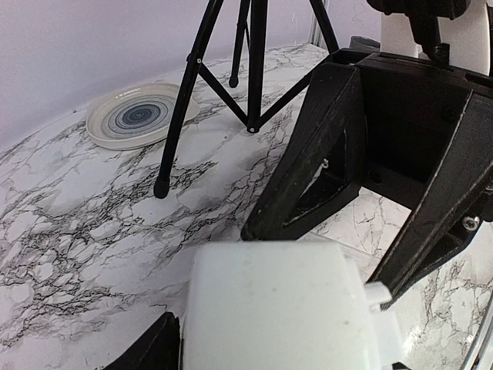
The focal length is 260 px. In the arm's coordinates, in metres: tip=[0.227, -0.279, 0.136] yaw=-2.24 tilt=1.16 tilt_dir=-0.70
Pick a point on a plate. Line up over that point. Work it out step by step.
Plate: pixel (139, 119)
Going straight down, the gripper lands at: (244, 356)
Error right in the picture: about -0.176 m
Error up in the picture: about 0.326 m
Picture right, in the arm's axes = (cos(yaw), sin(yaw)) = (cos(-2.24), sin(-2.24)) = (-0.620, -0.784)
Picture up, in the arm's axes = (-sin(yaw), cos(yaw)) = (0.784, -0.620)
Move = error right * picture right + error up * picture up = -0.176 * (-0.620, -0.784) + 0.326 * (0.784, -0.620) = (0.365, -0.064) m
Goal = tip + move = (0.227, -0.279) + (0.365, -0.064) = (0.592, -0.343) m
Length of the move = sqrt(0.365^2 + (-0.064)^2) = 0.371 m
Already lined up (within 0.02 m)? 0.371 >= 0.02, so no
